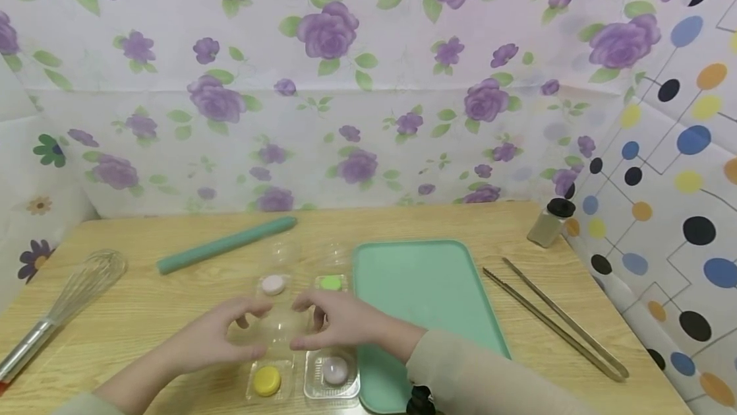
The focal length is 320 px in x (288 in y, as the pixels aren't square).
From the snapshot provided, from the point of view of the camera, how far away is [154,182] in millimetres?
616

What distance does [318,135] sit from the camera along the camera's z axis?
0.595 meters

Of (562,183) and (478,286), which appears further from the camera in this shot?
(562,183)

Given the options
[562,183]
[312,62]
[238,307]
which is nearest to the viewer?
[238,307]

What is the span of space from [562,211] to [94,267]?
0.843 meters

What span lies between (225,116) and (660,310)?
747 millimetres

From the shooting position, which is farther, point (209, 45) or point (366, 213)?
point (366, 213)

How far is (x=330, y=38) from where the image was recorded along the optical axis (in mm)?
481

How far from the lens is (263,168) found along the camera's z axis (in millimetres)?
624

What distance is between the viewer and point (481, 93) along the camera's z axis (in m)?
0.572

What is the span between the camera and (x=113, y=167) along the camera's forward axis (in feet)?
1.905

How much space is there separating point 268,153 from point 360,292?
1.081ft

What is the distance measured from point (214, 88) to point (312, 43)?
6.89 inches

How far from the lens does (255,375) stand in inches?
17.15

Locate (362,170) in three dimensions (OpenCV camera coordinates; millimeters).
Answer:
(-13, -84, 653)

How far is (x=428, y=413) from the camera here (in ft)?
1.214

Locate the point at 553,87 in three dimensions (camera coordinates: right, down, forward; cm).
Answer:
(32.9, -23.7, 58.8)

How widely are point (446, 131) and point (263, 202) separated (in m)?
0.402

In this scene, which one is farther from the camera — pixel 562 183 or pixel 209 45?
pixel 562 183

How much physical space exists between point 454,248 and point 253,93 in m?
0.470

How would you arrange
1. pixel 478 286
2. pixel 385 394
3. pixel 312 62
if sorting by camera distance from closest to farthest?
pixel 385 394 → pixel 312 62 → pixel 478 286

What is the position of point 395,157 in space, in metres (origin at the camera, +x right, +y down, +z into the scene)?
(0.053, -0.110, 0.640)

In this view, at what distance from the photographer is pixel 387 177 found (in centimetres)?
67.2
